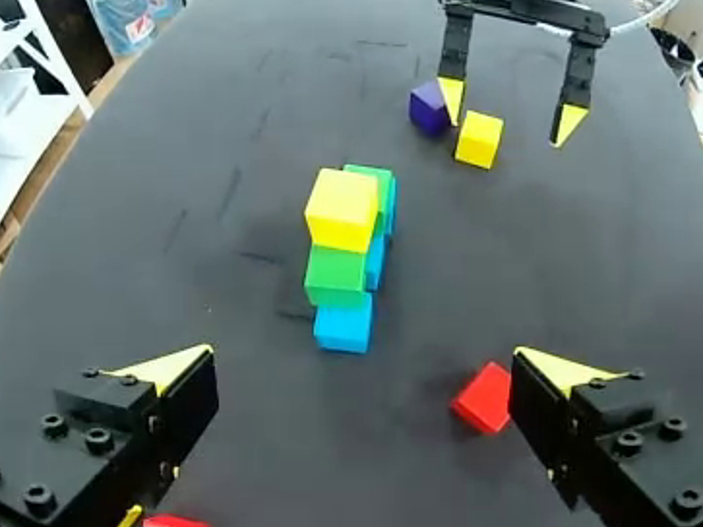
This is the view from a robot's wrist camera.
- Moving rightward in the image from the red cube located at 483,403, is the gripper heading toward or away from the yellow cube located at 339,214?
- Away from.
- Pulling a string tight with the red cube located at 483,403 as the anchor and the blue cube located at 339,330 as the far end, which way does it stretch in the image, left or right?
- Left.
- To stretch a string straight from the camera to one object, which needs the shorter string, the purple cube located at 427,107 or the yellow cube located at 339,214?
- The yellow cube.
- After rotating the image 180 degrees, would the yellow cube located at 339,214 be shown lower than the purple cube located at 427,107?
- No.
